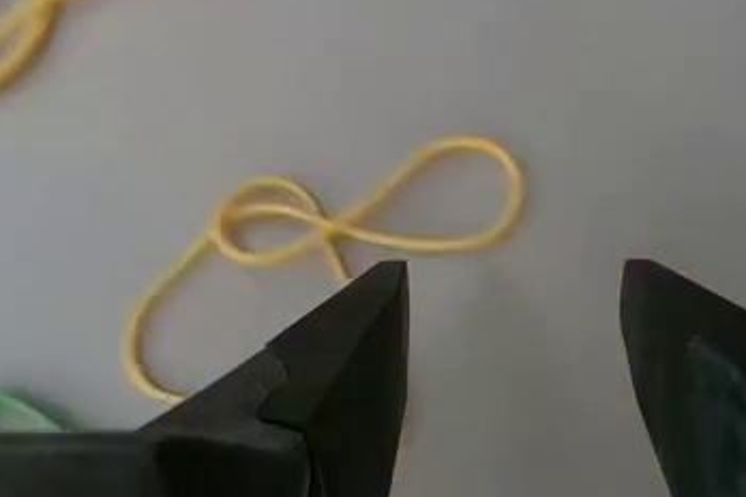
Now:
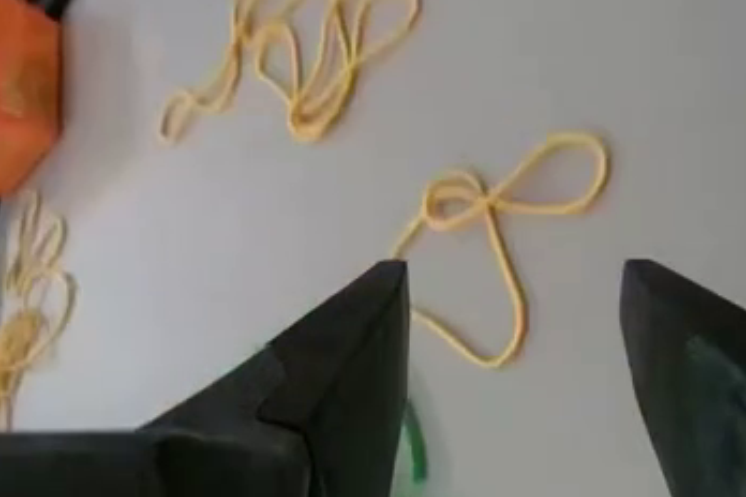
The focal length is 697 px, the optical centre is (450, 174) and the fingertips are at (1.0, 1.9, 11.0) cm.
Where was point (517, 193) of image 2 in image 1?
[379, 219]
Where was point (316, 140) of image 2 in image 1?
out of view
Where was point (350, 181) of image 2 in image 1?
[47, 177]
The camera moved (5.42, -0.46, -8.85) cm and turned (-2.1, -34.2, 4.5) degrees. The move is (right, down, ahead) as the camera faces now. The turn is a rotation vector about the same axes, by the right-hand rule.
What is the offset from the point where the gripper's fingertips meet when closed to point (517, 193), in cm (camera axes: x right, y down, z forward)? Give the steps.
Same point in image 1: (379, 219)
Lens distortion: small
With the camera's turn undone = (379, 219) rotated by (2.1, 34.2, -4.5) degrees = (829, 185)
Disparity in x = 829 - 517 = 312 px
Pixels from centre = 829 - 450 = 379 px
Depth = (focal length * move right - pixels from centre * move ahead) / disparity = (697 * 5.42 - 379 * (-8.85)) / 312 = (3777.74 - (-3354.15)) / 312 = 7131.89 / 312 = 22.9 cm
Right of the camera = (x - centre x) * depth / focal length = (517 - 450) * 22.9 / 697 = 2.2 cm
Down from the camera = (y - centre y) * depth / focal length = (193 - 174) * 22.9 / 697 = 0.6 cm
Offset = (right, down, depth) - fingertips = (2.2, 0.6, 22.9) - (1.0, 1.9, 11.0) = (1.2, -1.3, 11.9) cm
Between the fingers? no
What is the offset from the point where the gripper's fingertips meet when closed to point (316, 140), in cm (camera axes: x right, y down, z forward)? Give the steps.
Same point in image 1: out of view, so can't triangulate
Depth by eye ≈ 30.8 cm
Right of the camera = (x - centre x) * depth / focal length = (316 - 450) * 30.8 / 697 = -5.9 cm
Down from the camera = (y - centre y) * depth / focal length = (140 - 174) * 30.8 / 697 = -1.5 cm
Offset = (right, down, depth) - fingertips = (-5.9, -1.5, 30.8) - (1.0, 1.9, 11.0) = (-6.9, -3.4, 19.8) cm
Between the fingers? no
